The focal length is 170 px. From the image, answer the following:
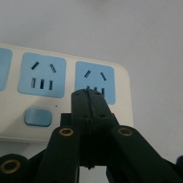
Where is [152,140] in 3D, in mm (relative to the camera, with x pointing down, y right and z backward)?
(49, 60, -180)

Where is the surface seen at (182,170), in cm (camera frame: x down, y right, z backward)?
(2.5, 2.8, -5.8)

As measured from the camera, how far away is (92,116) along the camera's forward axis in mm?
76

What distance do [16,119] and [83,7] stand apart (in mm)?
157

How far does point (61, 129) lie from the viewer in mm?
71

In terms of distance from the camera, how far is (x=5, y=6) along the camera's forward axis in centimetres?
17.1

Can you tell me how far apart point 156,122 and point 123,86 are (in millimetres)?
65

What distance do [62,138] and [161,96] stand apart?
0.536 feet

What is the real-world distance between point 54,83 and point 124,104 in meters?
0.059

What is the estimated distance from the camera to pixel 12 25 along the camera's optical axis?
16.7cm

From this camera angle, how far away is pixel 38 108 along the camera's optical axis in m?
0.119

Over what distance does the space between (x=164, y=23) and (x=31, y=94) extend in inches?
8.19

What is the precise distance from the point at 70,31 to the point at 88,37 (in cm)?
2.1

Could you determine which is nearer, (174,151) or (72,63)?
(72,63)

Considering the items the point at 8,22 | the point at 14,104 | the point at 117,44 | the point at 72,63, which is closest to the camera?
the point at 14,104

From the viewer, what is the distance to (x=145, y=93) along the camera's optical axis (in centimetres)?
19.6

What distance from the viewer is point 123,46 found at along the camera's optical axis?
20.7 cm

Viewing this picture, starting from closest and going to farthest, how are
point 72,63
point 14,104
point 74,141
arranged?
point 74,141
point 14,104
point 72,63

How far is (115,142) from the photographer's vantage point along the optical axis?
6.5 cm

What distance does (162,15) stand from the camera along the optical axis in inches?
9.79

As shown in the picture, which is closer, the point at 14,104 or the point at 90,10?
the point at 14,104

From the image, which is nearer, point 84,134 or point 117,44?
point 84,134

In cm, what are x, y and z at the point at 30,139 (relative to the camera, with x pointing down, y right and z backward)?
(3.2, -4.1, -11.2)
